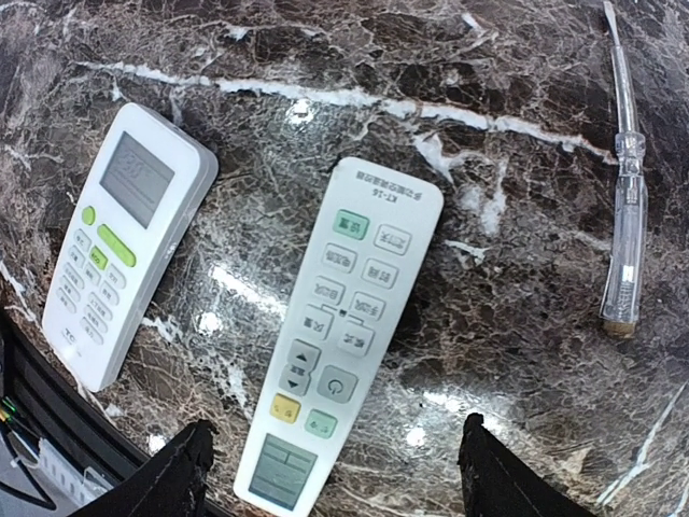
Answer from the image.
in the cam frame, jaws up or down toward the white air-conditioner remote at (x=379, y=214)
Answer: Up.
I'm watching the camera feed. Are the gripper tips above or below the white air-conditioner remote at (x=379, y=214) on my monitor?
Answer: Below.
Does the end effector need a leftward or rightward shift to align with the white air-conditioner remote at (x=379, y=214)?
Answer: Right.
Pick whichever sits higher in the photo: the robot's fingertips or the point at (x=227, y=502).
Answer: The robot's fingertips.
